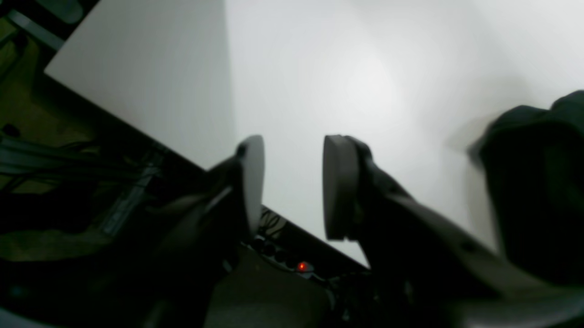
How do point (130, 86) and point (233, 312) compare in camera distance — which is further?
point (233, 312)

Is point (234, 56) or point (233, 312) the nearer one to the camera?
point (234, 56)

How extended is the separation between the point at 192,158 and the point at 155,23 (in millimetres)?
116

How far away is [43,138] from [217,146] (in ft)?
3.78

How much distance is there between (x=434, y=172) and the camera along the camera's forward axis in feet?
0.63

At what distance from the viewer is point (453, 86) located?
0.20 meters

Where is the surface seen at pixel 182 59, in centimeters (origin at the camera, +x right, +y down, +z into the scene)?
(-9.0, -8.5, 19.5)

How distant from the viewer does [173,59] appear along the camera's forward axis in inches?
7.65

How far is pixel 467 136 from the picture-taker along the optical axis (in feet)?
0.65

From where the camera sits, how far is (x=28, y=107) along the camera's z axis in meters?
0.92

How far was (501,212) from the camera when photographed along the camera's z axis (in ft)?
0.62

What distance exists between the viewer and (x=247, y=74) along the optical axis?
0.643ft

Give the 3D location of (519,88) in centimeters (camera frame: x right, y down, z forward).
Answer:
(18.9, -6.7, 20.8)

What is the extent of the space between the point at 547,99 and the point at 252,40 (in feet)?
0.83

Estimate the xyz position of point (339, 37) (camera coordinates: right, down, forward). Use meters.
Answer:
(0.035, -0.108, 0.206)

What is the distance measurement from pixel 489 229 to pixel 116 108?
0.978 ft

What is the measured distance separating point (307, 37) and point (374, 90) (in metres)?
0.07

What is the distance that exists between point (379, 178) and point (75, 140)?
1.20 m

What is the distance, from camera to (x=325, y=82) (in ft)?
0.65

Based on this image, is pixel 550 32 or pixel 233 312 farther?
pixel 233 312

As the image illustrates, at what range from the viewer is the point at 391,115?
198 millimetres
